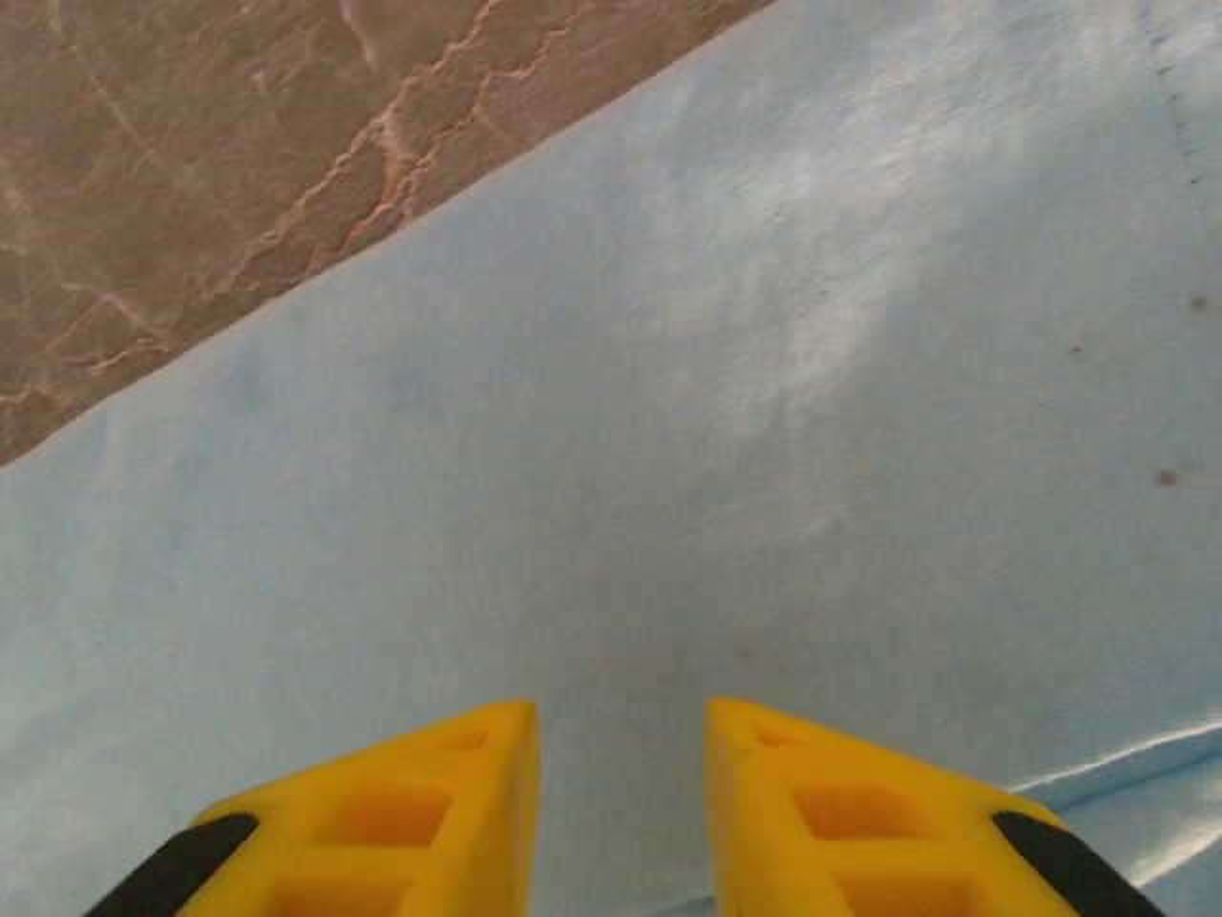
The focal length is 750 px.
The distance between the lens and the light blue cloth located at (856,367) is 105 mm.
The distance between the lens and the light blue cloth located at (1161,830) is 101 mm.
